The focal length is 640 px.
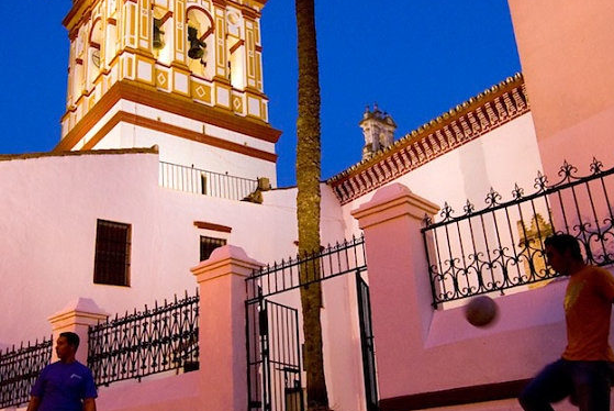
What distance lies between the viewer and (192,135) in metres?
24.1

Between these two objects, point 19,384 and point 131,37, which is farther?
point 131,37

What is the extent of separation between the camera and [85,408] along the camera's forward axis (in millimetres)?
5693

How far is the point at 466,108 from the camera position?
51.8 ft

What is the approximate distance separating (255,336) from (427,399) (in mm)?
2670

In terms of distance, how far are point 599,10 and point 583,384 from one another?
759cm

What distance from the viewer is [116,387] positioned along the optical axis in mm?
9114

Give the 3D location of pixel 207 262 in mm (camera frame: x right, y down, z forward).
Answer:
(-1236, 702, 8005)

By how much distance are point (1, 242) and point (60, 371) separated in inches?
357

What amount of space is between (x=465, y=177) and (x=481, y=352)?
11.1m

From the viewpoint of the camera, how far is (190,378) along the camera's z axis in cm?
794

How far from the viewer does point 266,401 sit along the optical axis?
7.61 m

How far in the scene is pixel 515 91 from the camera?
48.1 feet

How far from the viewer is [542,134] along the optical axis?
9812 mm

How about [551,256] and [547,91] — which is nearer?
[551,256]

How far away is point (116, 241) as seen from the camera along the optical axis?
1566 cm

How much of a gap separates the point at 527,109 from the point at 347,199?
695 centimetres

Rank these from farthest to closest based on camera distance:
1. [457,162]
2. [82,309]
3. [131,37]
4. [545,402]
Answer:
[131,37] → [457,162] → [82,309] → [545,402]

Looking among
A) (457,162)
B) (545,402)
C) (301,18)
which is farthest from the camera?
(457,162)

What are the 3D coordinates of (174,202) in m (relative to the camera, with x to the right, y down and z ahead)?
(-3.52, -0.07, 17.16)

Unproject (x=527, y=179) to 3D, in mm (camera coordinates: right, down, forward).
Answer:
(4994, -583, 14346)

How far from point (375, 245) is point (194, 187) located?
51.7ft

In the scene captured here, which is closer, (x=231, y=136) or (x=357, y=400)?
(x=357, y=400)
